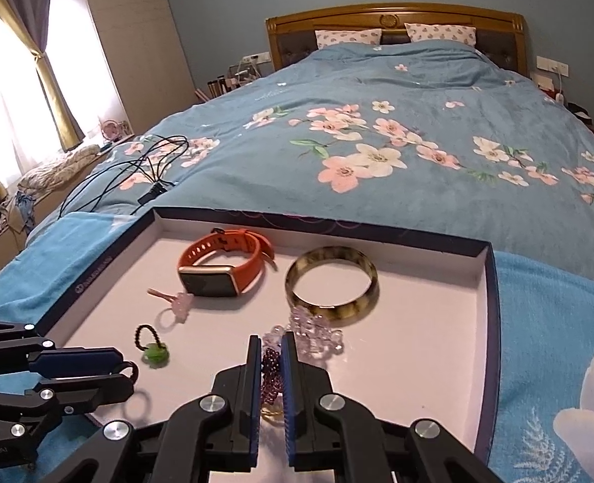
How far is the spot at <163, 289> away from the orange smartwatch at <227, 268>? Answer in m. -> 0.071 meters
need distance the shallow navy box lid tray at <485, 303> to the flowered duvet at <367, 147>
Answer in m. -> 0.393 meters
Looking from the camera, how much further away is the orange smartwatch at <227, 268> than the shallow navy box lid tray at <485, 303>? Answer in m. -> 0.043 meters
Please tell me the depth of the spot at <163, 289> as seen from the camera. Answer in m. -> 0.229 meters
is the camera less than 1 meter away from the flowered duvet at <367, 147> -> yep
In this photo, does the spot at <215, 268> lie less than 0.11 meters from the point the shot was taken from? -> nope
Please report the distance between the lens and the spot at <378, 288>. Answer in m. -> 0.197 meters
